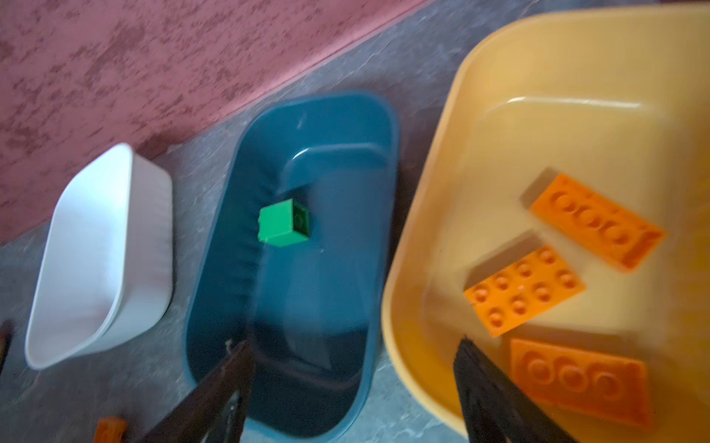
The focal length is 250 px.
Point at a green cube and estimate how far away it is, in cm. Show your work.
Pixel: (284, 222)
Endpoints: (259, 229), (308, 217)
Size in the image = √((308 − 259)² + (229 − 217)²) = 50 px
Physical size ≈ 5.0 cm
Depth = focal length × physical size ÷ size in the image = 250 × 5.0 ÷ 50 = 25.0 cm
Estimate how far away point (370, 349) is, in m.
0.15
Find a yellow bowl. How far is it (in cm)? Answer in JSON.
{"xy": [442, 184], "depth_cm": 19.2}
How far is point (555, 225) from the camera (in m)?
0.18
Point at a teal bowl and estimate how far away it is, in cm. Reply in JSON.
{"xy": [319, 111], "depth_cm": 23.9}
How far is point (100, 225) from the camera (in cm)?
39.0
